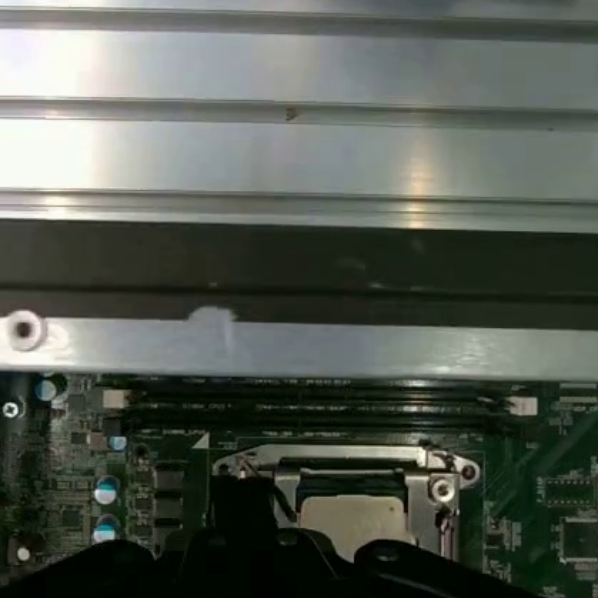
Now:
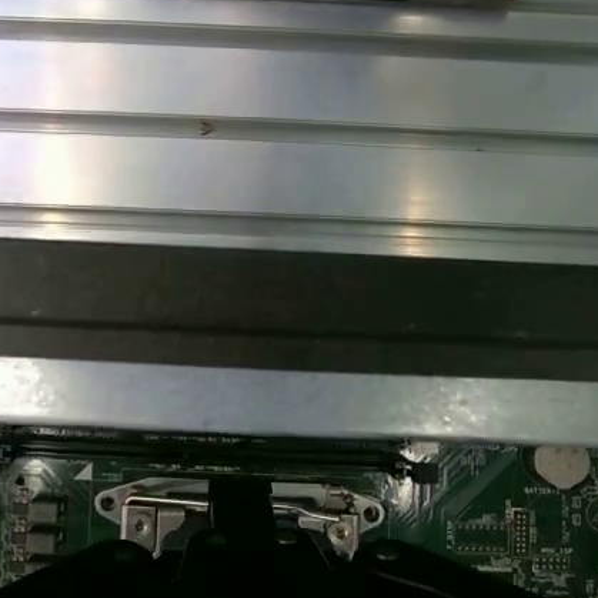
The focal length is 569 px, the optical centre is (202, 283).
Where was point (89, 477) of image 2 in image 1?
[206, 446]
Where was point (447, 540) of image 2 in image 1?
[537, 494]
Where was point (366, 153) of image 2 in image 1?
[446, 134]
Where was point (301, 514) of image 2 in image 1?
[406, 473]
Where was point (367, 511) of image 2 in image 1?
[464, 470]
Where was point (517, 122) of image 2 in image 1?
[589, 101]
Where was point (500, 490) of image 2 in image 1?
[586, 447]
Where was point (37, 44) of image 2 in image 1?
[129, 34]
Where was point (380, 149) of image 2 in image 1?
[459, 130]
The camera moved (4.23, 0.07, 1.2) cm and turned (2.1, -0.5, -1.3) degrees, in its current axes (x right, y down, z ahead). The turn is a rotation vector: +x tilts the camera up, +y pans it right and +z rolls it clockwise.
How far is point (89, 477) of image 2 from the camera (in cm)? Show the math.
Match in image 1: (206, 446)
Lens distortion: small
With the camera's turn undone = (206, 446) rotated by (-2.1, 0.5, 1.3) degrees = (207, 469)
Disparity in x = 207 - 89 = 118 px
Pixels from centre = 207 - 202 = 5 px
Depth = (focal length * move right - pixels from centre * move ahead) / disparity = (569 * 4.23 - 5 * 1.2) / 118 = (2406.87 - 6) / 118 = 2400.87 / 118 = 20.3 cm
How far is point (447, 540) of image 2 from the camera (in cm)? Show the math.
Match in image 1: (537, 494)
Lens distortion: small
With the camera's turn undone = (537, 494) rotated by (-2.1, 0.5, 1.3) degrees = (544, 527)
Disparity in x = 544 - 447 = 97 px
Pixels from centre = 544 - 202 = 342 px
Depth = (focal length * move right - pixels from centre * move ahead) / disparity = (569 * 4.23 - 342 * 1.2) / 97 = (2406.87 - 410.4) / 97 = 1996.47 / 97 = 20.6 cm
